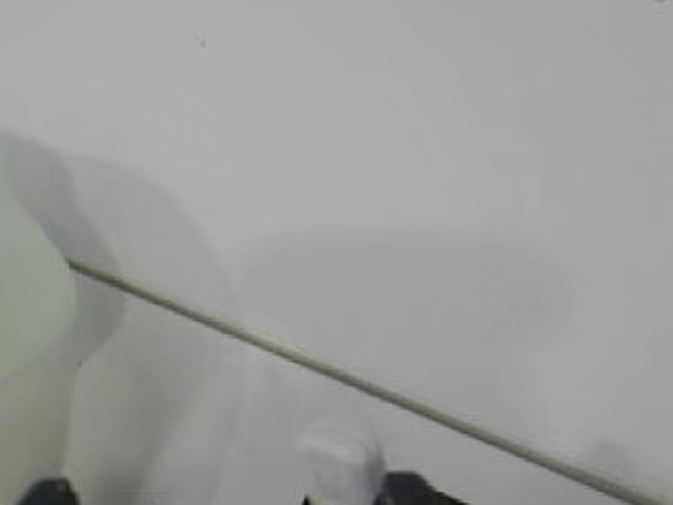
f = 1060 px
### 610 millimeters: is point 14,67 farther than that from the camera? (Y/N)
N

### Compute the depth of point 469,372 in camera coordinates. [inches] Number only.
12

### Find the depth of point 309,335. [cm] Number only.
33

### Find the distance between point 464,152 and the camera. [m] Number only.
0.37

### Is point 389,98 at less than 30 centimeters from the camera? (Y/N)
N

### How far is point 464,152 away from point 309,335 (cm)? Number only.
9

